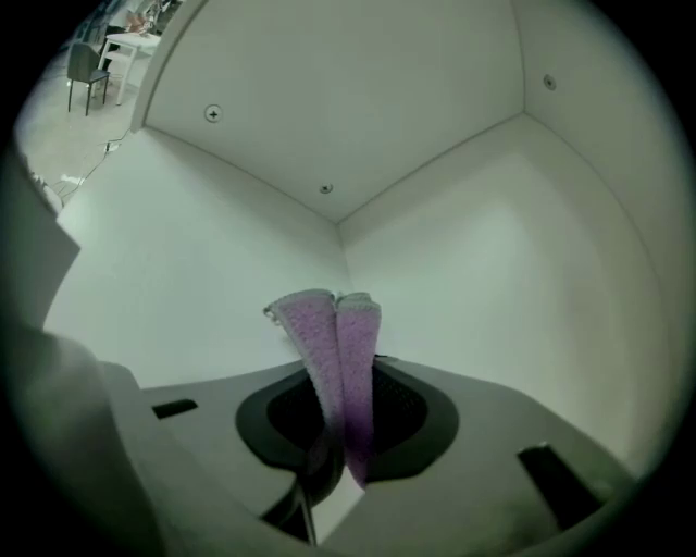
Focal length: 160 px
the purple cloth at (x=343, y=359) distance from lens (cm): 8.4
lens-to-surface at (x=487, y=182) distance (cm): 12.2
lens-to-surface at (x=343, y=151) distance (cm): 14.0
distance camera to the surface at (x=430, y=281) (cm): 14.6
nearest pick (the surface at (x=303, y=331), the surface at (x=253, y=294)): surface at (x=303, y=331)
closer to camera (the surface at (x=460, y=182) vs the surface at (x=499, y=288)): surface at (x=499, y=288)
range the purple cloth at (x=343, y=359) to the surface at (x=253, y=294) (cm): 7.4
